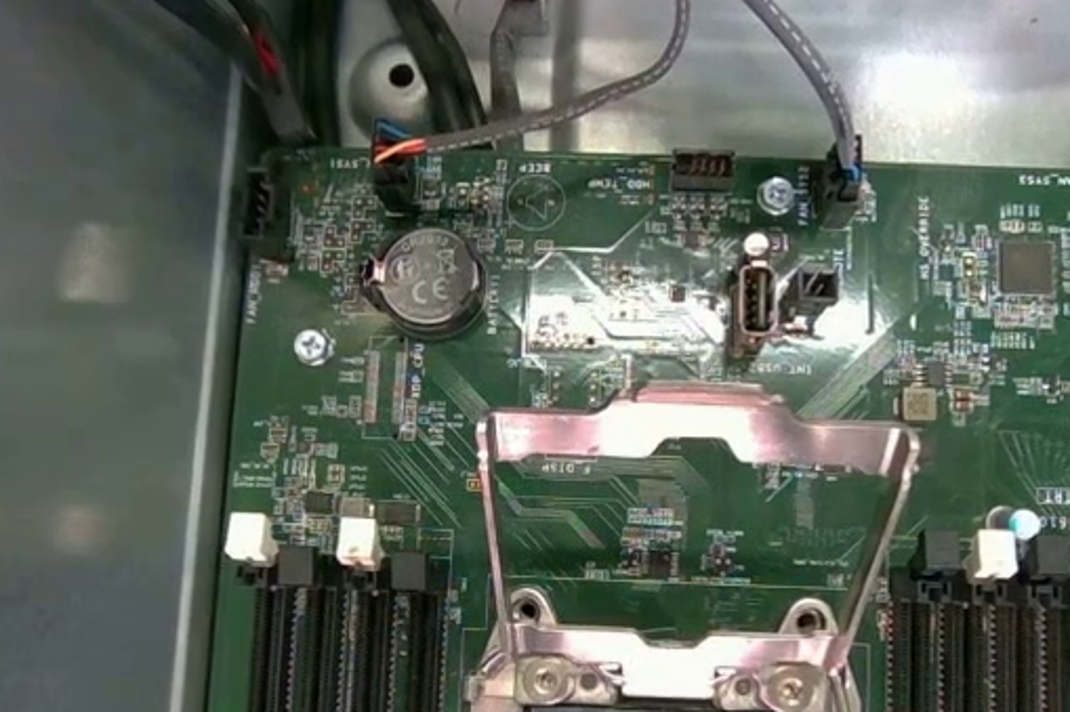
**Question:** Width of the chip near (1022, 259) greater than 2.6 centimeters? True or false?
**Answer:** false

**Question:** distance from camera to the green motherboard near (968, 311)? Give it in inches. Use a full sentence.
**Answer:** The green motherboard near (968, 311) is at a depth of 7 inches.

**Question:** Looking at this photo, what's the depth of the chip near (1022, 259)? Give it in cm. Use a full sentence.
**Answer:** The distance between the lens and the chip near (1022, 259) is 17 centimeters.

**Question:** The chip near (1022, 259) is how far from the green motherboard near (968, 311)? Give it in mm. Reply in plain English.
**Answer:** Straight-line distance, the green motherboard near (968, 311) to the chip near (1022, 259): 16 millimeters.

